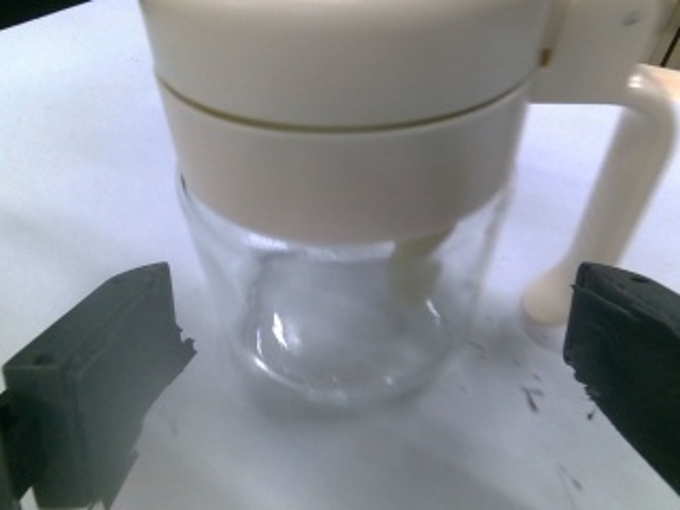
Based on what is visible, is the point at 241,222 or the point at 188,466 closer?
the point at 241,222

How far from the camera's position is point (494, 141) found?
85mm

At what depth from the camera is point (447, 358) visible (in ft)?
0.495

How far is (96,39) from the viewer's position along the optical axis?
1.175 ft

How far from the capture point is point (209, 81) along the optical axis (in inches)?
2.80

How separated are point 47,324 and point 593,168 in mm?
245

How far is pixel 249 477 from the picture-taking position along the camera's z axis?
0.125 metres

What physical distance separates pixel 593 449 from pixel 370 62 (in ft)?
0.405

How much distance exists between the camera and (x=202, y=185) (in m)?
0.089

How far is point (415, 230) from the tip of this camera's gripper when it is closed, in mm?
29

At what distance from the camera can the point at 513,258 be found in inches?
7.19

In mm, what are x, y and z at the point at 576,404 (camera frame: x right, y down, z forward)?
(71, 45, 139)

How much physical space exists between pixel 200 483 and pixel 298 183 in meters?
0.092

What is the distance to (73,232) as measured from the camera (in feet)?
0.642

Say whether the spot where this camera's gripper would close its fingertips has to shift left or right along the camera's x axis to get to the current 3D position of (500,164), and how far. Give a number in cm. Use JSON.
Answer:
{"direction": "right", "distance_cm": 2.6}

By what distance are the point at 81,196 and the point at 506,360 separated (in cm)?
19.6

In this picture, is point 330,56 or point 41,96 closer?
point 330,56

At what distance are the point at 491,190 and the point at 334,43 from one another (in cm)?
4.7

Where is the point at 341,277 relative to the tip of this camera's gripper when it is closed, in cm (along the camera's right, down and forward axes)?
(-0.6, 0.2, 6.4)

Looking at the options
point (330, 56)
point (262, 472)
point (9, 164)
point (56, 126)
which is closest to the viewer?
point (330, 56)

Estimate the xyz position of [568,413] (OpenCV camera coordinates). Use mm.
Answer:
(68, 47, 138)

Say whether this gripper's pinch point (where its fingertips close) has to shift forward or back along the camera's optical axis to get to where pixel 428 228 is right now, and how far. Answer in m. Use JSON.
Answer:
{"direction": "back", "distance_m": 0.025}

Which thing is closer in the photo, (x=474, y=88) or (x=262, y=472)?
(x=474, y=88)

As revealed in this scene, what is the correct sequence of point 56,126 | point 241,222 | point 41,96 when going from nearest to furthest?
point 241,222 → point 56,126 → point 41,96

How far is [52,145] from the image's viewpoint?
0.245 meters

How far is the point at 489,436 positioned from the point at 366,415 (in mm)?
35

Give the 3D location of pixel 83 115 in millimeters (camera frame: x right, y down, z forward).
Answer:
(-152, -83, 269)
